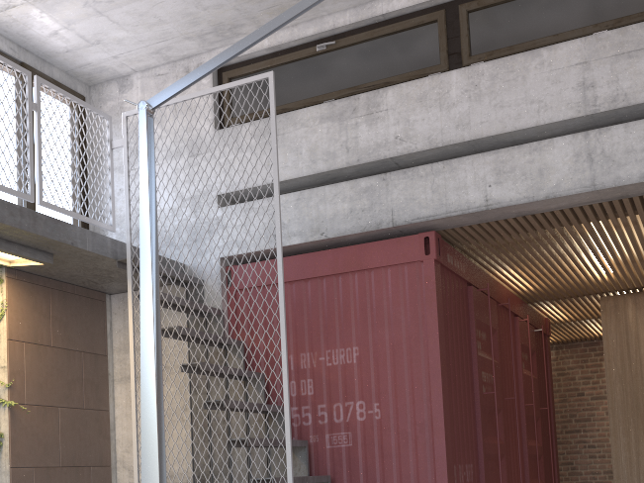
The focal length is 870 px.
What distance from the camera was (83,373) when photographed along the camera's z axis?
7468 mm

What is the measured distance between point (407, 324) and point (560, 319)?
17.8 feet

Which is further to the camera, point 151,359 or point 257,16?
point 257,16

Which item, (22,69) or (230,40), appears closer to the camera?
(22,69)

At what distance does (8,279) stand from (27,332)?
438mm

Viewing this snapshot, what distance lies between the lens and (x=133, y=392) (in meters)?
6.52

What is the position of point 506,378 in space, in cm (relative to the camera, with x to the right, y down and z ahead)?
(189, 139, 880)

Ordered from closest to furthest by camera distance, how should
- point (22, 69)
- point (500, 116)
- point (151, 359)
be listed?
1. point (151, 359)
2. point (22, 69)
3. point (500, 116)

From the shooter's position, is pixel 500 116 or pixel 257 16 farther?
pixel 257 16

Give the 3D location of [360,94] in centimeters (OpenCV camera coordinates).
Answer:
(31, -116, 738)

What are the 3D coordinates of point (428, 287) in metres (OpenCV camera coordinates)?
(0.84, 0.36, 6.86)

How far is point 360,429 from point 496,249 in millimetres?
2182

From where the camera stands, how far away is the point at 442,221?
6.93 m

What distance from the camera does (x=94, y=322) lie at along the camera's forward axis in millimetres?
7744

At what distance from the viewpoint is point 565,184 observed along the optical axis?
256 inches

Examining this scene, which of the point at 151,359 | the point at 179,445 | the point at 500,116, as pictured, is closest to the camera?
the point at 151,359

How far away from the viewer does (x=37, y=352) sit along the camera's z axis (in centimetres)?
700

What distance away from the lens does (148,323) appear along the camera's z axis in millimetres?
3120

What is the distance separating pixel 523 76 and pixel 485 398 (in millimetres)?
2746

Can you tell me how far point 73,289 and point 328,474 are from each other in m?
2.75

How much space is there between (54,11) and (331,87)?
2.30 m

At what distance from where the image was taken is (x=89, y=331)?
7.65 meters

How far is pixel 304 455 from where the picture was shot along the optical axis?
22.6 feet
